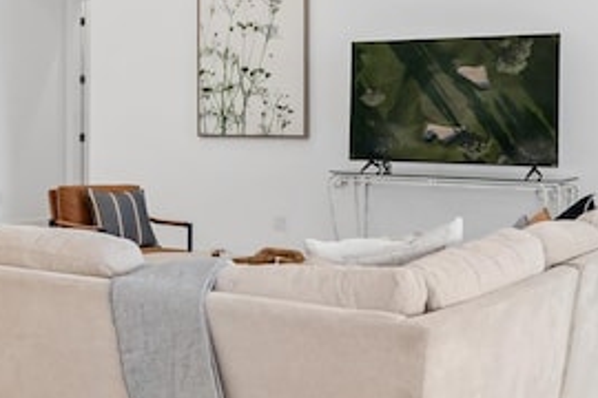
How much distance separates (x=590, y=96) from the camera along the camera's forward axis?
587cm

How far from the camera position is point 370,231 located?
22.1 feet

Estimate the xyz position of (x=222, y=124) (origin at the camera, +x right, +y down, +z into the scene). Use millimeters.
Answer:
(-559, -541, 7280)

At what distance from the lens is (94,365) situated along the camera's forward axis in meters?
2.50

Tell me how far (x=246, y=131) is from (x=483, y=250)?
15.7ft

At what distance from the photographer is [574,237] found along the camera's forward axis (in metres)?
3.02

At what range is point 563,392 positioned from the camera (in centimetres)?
282

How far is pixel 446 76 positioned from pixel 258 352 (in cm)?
408

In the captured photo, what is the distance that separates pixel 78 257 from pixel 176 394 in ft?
1.59

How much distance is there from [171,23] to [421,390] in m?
5.90

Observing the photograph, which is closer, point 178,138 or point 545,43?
point 545,43

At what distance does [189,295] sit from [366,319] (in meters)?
0.45

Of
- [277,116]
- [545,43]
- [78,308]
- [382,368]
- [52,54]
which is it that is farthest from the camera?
[52,54]

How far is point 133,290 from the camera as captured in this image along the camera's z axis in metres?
2.39

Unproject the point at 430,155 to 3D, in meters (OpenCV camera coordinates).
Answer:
(0.79, -0.26, 6.13)

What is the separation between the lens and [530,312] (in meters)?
2.45

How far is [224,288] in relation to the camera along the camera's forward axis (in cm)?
234

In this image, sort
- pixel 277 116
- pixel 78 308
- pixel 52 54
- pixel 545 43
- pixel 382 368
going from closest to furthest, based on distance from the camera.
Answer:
pixel 382 368 → pixel 78 308 → pixel 545 43 → pixel 277 116 → pixel 52 54

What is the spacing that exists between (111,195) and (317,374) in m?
3.69

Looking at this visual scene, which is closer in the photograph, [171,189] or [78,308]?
[78,308]

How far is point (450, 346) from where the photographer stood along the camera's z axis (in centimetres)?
208

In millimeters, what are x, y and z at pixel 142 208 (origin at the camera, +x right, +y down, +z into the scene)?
(-920, 59, 5872)

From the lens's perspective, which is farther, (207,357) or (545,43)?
(545,43)
